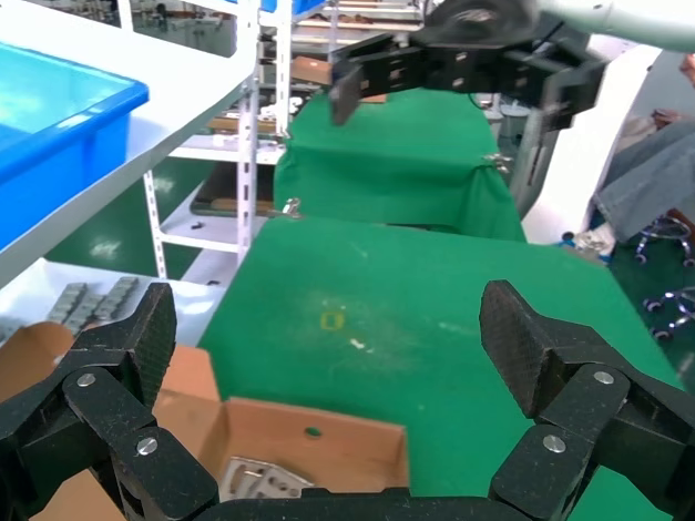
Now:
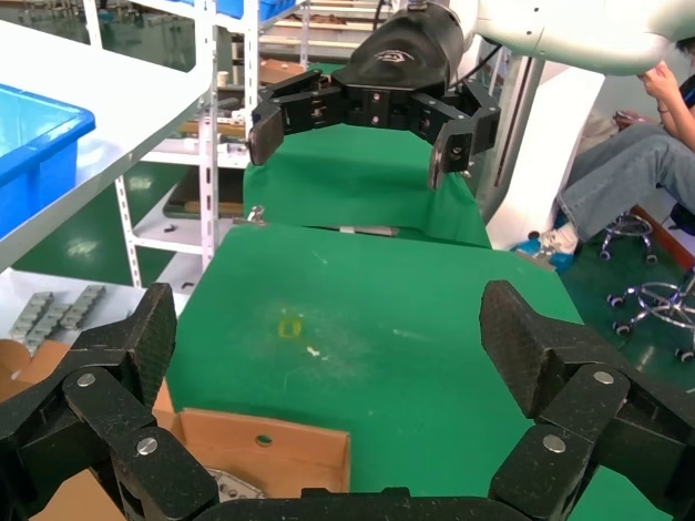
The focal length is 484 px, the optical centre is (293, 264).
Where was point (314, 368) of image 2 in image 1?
[359, 361]
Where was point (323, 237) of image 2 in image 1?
[361, 230]
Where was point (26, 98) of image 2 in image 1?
[78, 69]
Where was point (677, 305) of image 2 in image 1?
out of view
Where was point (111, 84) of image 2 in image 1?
[153, 68]
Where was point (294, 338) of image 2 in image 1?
[337, 330]
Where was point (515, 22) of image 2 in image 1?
out of view
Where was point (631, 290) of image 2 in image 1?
[669, 295]
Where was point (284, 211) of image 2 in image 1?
[316, 206]
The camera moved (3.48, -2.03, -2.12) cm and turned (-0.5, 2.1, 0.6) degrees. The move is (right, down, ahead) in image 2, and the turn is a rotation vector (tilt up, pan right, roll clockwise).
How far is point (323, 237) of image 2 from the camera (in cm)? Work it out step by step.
Match in image 1: (361, 230)
Lens distortion: small
Corrected for the turn = (361, 230) rotated by (0.5, -2.1, -0.6) degrees = (343, 225)
Parallax in x = 343 - 323 = 20 px
Pixels from centre = 343 - 293 = 50 px
Depth = (focal length * move right - pixels from centre * move ahead) / parallax = (484 * 3.48 - 50 * (-2.12)) / 20 = (1684.32 - (-106)) / 20 = 1790.32 / 20 = 89.5 cm
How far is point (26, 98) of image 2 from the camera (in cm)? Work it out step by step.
Match in image 1: (78, 69)
Lens distortion: small
Corrected for the turn = (78, 69) rotated by (0.5, -2.1, -0.6) degrees = (53, 63)
Parallax in y = 63 - 98 = -35 px
Pixels from centre = 63 - 264 = -201 px
Depth = (focal length * move down - pixels from centre * move ahead) / parallax = (484 * (-2.03) - (-201) * (-2.12)) / (-35) = (-982.52 - 426.12) / (-35) = -1408.64 / (-35) = 40.2 cm
